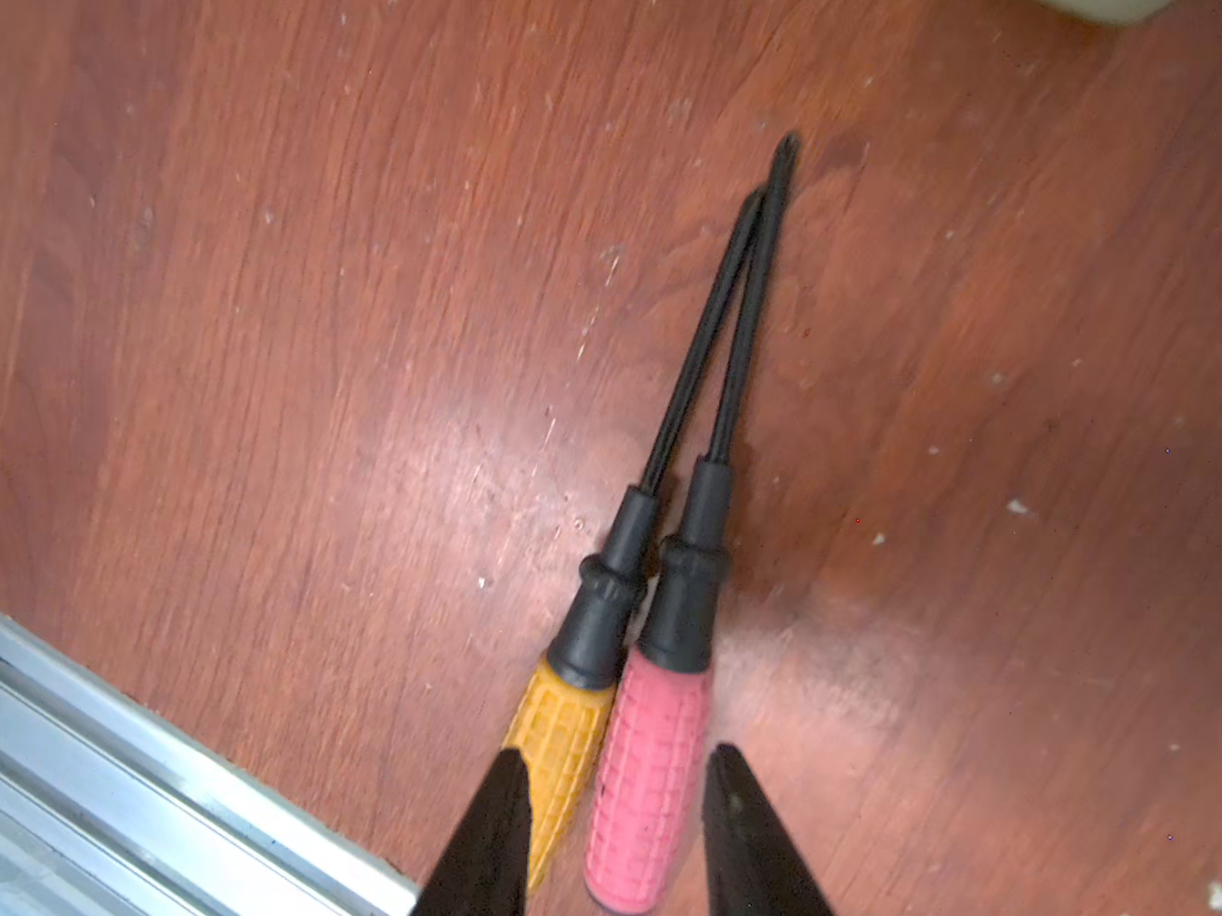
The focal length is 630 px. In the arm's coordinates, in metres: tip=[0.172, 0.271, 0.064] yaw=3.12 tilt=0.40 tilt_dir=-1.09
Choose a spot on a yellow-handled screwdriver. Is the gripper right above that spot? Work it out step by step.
Yellow-handled screwdriver: pixel (562, 715)
Where the gripper would land: (673, 664)
Offset right in the picture ≈ -0.024 m
Offset up in the picture ≈ -0.014 m
Picture right, in the arm's axes = (cos(yaw), sin(yaw)) = (cos(3.12), sin(3.12)) = (-1.000, 0.022)
Picture up, in the arm's axes = (-sin(yaw), cos(yaw)) = (-0.022, -1.000)
Move = offset right · picture right + offset up · picture up = -0.024 · (-1.000, 0.022) + (-0.014) · (-0.022, -1.000) = (0.024, 0.013) m
Target = tip + move = (0.172, 0.271) + (0.024, 0.013) = (0.196, 0.284) m
Distance to move = √(0.024² + 0.013²) = 0.027 m
Lined up (within 0.02 m)? 0.027 ≥ 0.02, so no
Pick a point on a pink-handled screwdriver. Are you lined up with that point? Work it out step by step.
Pink-handled screwdriver: pixel (649, 770)
Where the gripper would land: (673, 664)
Offset right in the picture ≈ -0.004 m
Offset up in the picture ≈ -0.021 m
Picture right, in the arm's axes = (cos(yaw), sin(yaw)) = (cos(3.12), sin(3.12)) = (-1.000, 0.022)
Picture up, in the arm's axes = (-sin(yaw), cos(yaw)) = (-0.022, -1.000)
Move = offset right · picture right + offset up · picture up = -0.004 · (-1.000, 0.022) + (-0.021) · (-0.022, -1.000) = (0.004, 0.021) m
Target = tip + move = (0.172, 0.271) + (0.004, 0.021) = (0.176, 0.292) m
Distance to move = √(0.004² + 0.021²) = 0.021 m
Lined up (within 0.02 m)? 0.021 ≥ 0.02, so no
